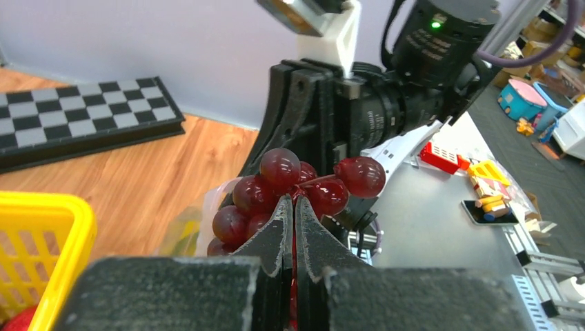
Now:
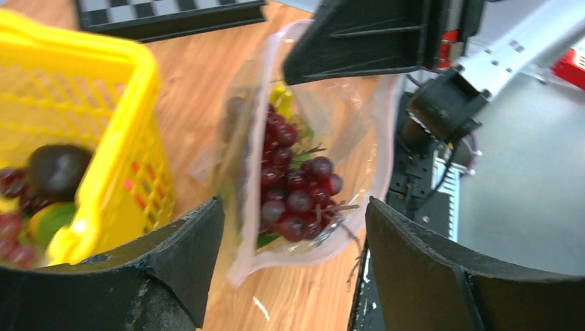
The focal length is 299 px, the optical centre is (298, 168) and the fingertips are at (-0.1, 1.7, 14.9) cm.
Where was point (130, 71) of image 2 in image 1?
[70, 222]
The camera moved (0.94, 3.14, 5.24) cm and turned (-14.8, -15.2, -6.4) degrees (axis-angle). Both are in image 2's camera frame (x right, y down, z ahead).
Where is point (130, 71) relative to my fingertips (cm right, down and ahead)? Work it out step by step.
Same point in image 1: (70, 222)
Lens distortion: small
With the camera's turn undone = (70, 222) rotated by (14.8, 15.2, 6.4) degrees = (177, 124)
Parallax in y = 124 - 71 = 53 px
Pixels from centre = 124 - 168 = -44 px
Depth = (focal length · move down - pixels from centre · move ahead) / parallax = (299 · 3.14 - (-44) · 5.24) / 53 = (938.86 - (-230.56)) / 53 = 1169.42 / 53 = 22.1 cm
Right of the camera = (x - centre x) · depth / focal length = (130 - 298) · 22.1 / 299 = -12.4 cm
Down from the camera = (y - centre y) · depth / focal length = (71 - 168) · 22.1 / 299 = -7.2 cm
From the fingertips = (right, down, depth) - fingertips = (-12.4, -7.2, 22.1) - (-0.1, 1.7, 14.9) = (-12.3, -8.9, 7.2) cm
Between the fingers? no
